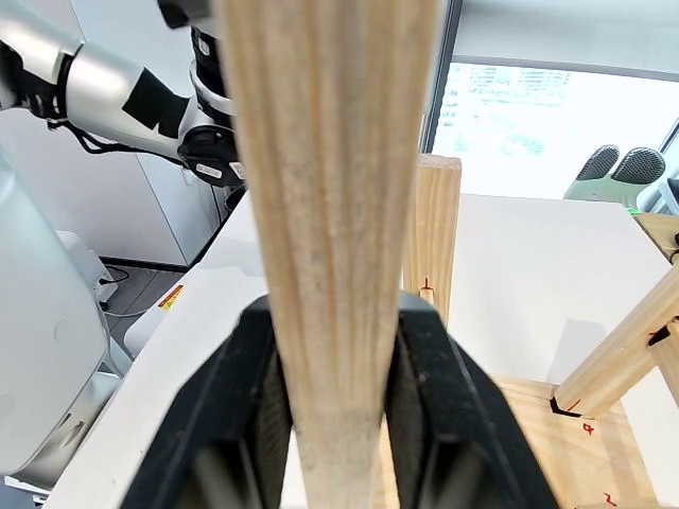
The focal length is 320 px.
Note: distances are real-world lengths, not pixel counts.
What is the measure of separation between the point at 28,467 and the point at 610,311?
650 millimetres

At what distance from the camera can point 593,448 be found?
0.909 feet

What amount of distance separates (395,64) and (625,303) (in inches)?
20.92

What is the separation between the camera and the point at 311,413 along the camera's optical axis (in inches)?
2.78

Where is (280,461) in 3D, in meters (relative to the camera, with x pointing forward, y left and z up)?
(0.069, 0.012, -0.040)

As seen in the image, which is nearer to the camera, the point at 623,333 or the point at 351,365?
the point at 351,365

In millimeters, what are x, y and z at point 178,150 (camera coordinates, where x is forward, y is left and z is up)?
(283, 140, 108)

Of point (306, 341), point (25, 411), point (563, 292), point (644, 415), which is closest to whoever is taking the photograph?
point (306, 341)

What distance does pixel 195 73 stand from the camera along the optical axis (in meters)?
0.249

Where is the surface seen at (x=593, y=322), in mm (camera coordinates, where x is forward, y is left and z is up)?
(400, -315, -62)

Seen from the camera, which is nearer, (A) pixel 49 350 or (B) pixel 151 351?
(A) pixel 49 350

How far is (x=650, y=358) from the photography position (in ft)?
0.818

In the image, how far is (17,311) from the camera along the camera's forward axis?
236 mm

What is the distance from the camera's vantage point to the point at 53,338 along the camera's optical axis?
267 mm

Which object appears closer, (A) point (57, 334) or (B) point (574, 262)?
(A) point (57, 334)

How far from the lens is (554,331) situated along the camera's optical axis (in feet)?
1.285

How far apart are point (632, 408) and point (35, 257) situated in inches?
22.13

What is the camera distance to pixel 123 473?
289 mm

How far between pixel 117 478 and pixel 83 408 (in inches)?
3.04

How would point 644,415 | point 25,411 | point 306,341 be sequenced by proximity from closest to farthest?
point 306,341
point 25,411
point 644,415

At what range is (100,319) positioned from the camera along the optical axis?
0.324 metres

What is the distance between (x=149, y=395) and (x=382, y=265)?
376 mm

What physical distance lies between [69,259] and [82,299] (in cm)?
3.8
